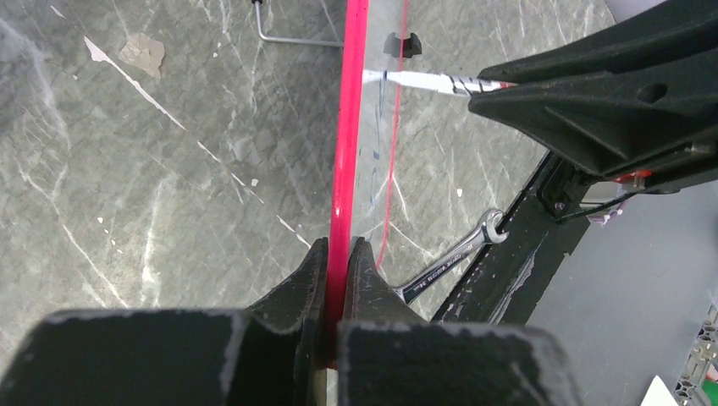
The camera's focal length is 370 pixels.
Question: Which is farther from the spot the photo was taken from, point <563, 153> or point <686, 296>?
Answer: point <686, 296>

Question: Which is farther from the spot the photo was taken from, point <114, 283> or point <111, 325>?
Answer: point <114, 283>

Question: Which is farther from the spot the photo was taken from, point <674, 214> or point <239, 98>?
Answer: point <674, 214>

